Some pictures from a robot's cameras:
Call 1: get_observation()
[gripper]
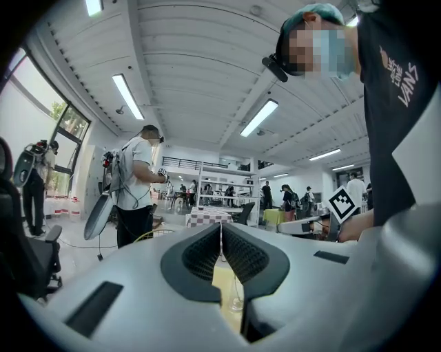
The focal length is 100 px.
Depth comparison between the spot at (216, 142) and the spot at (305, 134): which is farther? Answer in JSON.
{"result": "spot at (216, 142)"}
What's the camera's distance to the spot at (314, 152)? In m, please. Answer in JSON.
{"result_m": 3.62}
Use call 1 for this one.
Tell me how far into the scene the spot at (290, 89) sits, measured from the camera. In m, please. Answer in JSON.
{"result_m": 1.39}
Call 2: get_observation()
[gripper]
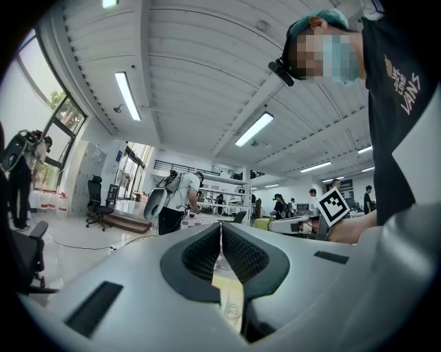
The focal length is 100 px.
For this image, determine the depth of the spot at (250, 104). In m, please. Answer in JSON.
{"result_m": 1.77}
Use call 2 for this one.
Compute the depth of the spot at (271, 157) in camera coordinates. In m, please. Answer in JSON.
{"result_m": 3.85}
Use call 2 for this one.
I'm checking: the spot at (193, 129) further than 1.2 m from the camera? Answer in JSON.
{"result": true}
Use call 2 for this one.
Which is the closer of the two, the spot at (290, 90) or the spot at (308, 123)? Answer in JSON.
{"result": "spot at (290, 90)"}
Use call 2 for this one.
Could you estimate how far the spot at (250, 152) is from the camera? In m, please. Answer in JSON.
{"result_m": 3.86}
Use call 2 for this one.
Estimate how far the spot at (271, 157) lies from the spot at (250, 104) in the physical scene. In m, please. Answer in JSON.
{"result_m": 2.60}
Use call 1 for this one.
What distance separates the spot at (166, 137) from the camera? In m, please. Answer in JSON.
{"result_m": 3.36}
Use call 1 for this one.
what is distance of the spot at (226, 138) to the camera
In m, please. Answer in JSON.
{"result_m": 3.18}
